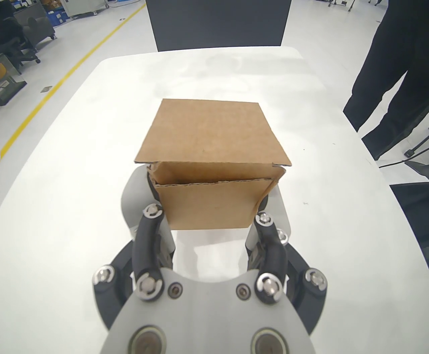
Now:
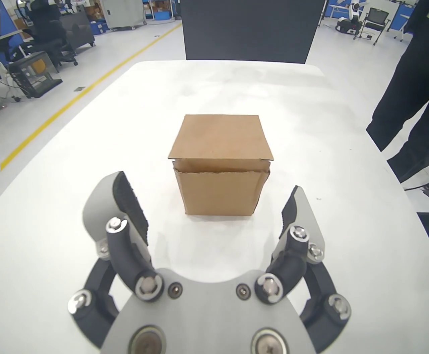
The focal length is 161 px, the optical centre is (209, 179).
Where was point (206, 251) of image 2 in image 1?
[201, 274]
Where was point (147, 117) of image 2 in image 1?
[121, 128]
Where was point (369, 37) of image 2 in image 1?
[344, 3]
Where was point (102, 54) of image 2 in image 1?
[65, 46]
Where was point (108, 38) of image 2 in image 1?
[69, 28]
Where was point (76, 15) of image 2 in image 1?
[31, 8]
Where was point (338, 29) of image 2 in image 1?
out of view
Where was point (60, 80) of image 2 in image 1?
[24, 82]
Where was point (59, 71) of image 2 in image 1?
[22, 72]
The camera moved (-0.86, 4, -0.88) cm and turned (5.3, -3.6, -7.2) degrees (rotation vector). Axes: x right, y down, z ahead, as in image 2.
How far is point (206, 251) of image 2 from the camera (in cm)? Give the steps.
Match in image 1: (201, 274)
Lens distortion: small
Corrected for the turn = (201, 274) rotated by (-5.3, 3.6, 7.2) degrees = (197, 294)
Disparity in y = 294 − 251 = 43 px
Pixels from centre = 294 − 179 = 115 px
Depth = (focal length × move down − pixels from centre × move ahead) ÷ disparity = (161 × 4 − 115 × (-0.88)) ÷ 43 = (644 − (-101.2)) ÷ 43 = 745.2 ÷ 43 = 17.3 cm
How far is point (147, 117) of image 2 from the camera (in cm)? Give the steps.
Match in image 1: (121, 128)
Lens distortion: small
Corrected for the turn = (121, 128) rotated by (-5.3, 3.6, 7.2) degrees = (142, 136)
Disparity in y = 136 − 117 = 19 px
Pixels from centre = 136 − 179 = -43 px
Depth = (focal length × move down − pixels from centre × move ahead) ÷ disparity = (161 × 4 − (-43) × (-0.88)) ÷ 19 = (644 − 37.84) ÷ 19 = 606.16 ÷ 19 = 31.9 cm
